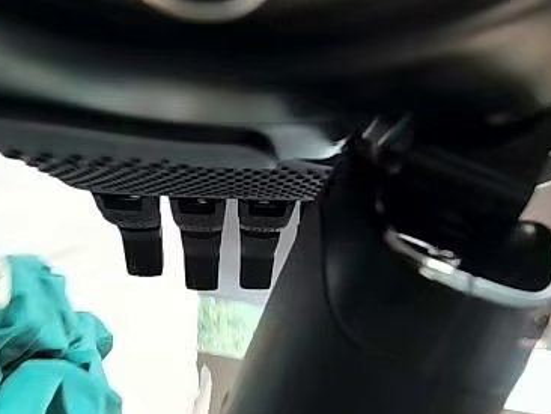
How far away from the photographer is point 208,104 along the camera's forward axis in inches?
2.28

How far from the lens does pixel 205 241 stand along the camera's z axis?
6.81 inches

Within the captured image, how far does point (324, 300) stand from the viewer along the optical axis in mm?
60

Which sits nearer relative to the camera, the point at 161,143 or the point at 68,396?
the point at 161,143

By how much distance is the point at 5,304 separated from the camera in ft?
0.85

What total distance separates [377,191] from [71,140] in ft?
0.14

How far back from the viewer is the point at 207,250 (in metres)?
0.18

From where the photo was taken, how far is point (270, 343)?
68mm

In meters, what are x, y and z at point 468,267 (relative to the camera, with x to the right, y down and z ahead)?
(0.026, 0.008, 0.062)

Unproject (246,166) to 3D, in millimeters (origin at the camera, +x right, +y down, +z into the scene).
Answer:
(-5, -7, 78)

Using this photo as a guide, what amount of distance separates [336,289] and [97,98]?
3.8 cm

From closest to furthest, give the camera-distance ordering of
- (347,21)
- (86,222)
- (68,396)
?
(347,21) < (68,396) < (86,222)

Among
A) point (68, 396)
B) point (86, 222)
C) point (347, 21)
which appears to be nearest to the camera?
point (347, 21)

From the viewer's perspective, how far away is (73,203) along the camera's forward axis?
441mm

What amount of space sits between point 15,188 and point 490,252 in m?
0.36

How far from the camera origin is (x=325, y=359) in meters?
0.06

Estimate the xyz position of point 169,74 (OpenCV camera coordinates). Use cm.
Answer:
(-1.2, -1.5, 5.5)

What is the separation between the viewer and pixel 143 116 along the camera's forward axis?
0.196 ft

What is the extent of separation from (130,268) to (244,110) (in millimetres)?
139

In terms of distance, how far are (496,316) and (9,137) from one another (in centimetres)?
6.9

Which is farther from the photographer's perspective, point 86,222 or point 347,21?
point 86,222

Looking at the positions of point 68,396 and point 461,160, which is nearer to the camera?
point 461,160
